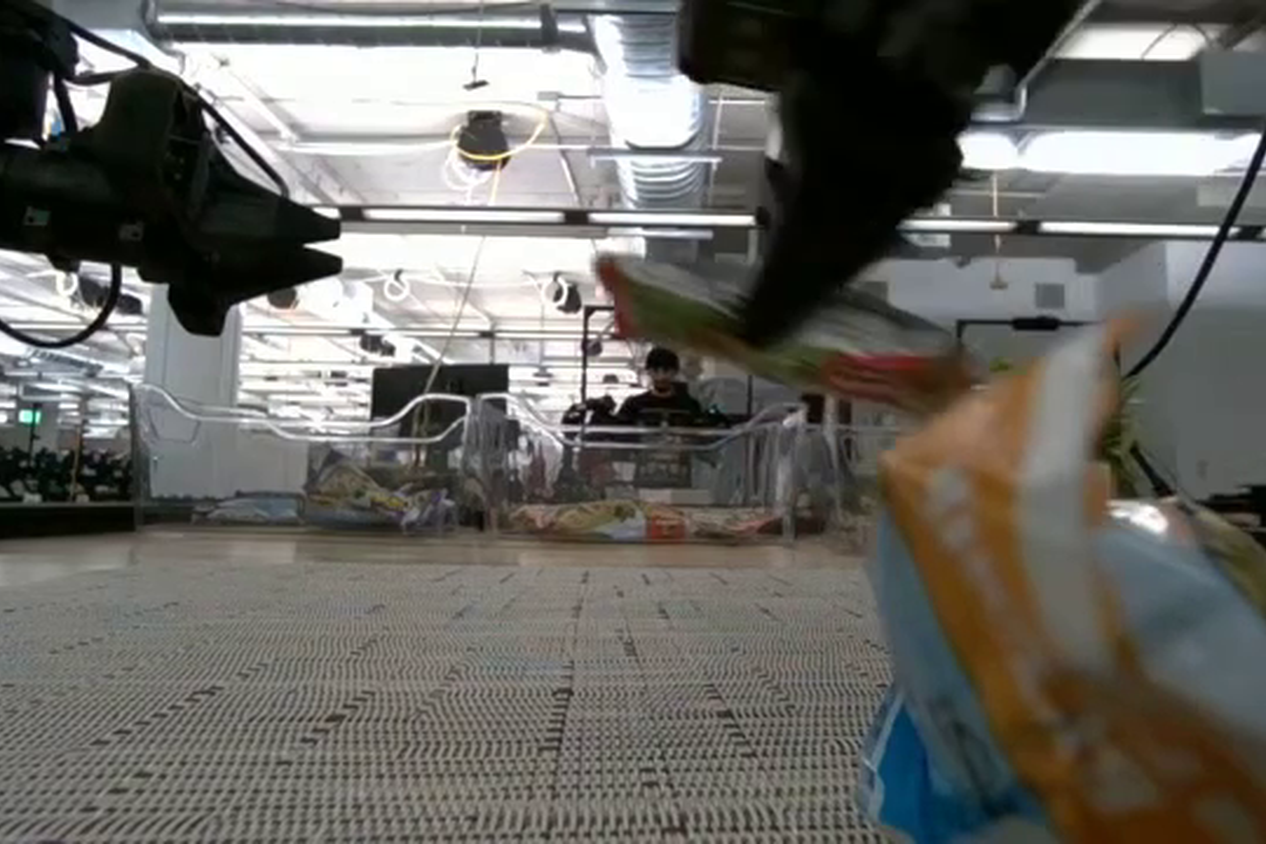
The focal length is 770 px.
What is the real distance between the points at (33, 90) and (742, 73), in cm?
39.4
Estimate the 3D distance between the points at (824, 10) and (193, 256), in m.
0.41
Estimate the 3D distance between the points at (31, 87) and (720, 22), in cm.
39.4
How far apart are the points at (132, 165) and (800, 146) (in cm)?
31.1
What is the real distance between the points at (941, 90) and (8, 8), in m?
0.48
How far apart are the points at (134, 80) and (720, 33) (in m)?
0.29
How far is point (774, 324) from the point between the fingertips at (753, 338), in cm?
1.2
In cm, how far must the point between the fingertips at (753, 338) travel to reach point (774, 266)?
2.5
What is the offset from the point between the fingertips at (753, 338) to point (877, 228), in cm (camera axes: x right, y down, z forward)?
3.7, -3.2, -1.7
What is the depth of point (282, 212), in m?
0.43
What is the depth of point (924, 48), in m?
0.21
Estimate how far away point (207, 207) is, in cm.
41.5
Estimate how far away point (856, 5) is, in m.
0.24
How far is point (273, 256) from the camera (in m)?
0.47
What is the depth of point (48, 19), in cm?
41.9
